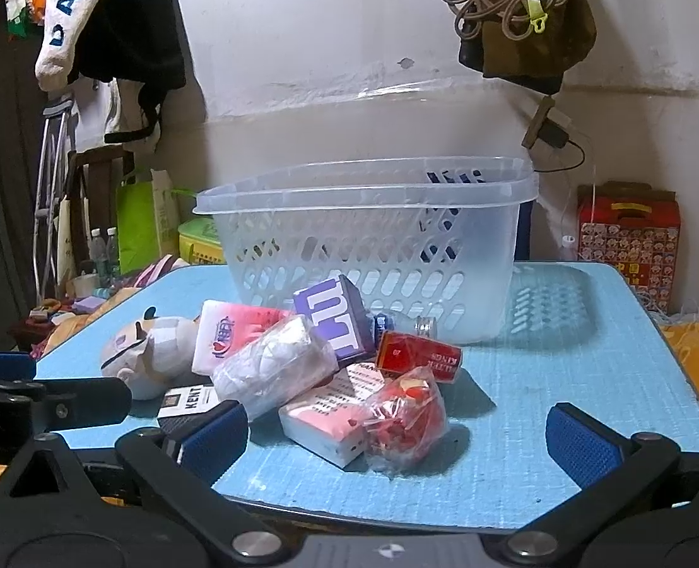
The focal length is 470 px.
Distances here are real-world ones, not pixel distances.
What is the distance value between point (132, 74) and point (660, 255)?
4.686ft

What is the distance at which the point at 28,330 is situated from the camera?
122.1cm

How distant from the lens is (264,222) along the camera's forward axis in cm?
36.5

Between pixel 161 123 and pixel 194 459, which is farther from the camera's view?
pixel 161 123

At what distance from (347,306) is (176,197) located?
125.0cm

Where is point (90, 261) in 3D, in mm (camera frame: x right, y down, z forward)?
(-929, -83, 1498)

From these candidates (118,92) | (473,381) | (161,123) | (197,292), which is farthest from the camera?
(161,123)

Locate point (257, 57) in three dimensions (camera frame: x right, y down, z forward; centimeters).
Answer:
(-26.8, -62.8, 119.1)

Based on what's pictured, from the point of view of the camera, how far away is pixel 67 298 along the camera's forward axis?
145.5cm

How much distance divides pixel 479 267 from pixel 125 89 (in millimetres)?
1283

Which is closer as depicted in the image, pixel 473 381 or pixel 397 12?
pixel 473 381

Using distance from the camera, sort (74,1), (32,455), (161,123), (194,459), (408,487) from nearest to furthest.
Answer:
(32,455) < (194,459) < (408,487) < (74,1) < (161,123)

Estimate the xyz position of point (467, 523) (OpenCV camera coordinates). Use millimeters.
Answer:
(53, 112, 195)

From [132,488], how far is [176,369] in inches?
9.69

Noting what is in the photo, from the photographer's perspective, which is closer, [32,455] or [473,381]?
[32,455]

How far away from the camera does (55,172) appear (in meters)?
1.481

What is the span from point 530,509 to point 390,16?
1.145 m

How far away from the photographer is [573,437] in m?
0.102

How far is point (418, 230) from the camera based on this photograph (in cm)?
32.1

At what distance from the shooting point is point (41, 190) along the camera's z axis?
1523 millimetres

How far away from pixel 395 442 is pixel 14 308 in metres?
2.657

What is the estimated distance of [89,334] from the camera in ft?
1.516

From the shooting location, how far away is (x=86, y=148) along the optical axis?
151.1 cm
